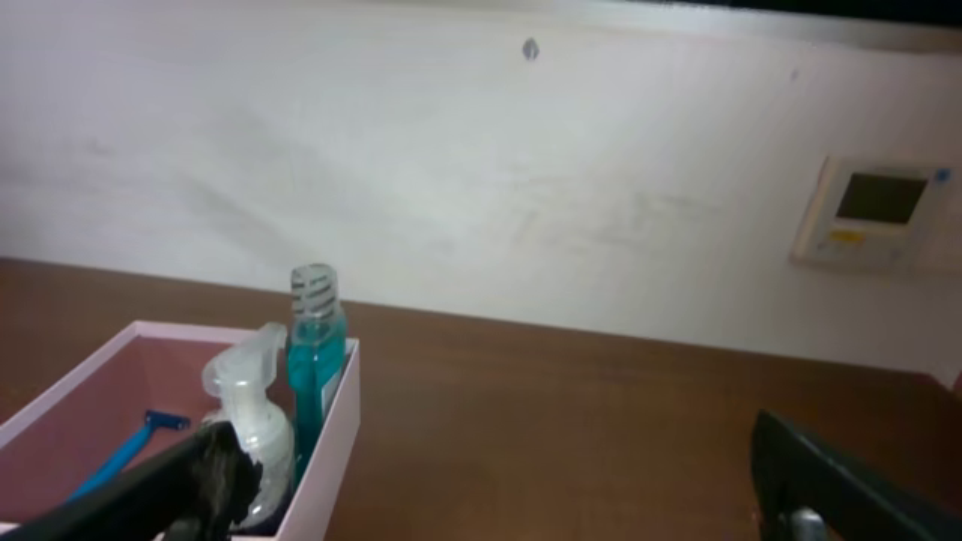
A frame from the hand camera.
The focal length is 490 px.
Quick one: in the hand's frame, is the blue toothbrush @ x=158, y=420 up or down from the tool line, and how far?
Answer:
down 22.4 centimeters
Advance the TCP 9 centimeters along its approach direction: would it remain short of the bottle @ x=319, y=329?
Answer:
yes
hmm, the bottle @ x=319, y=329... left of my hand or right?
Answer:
left
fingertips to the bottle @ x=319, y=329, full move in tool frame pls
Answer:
left 11.1 centimeters, then down 10.9 centimeters, then forward 21.9 centimeters
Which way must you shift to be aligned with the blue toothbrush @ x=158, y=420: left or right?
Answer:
left
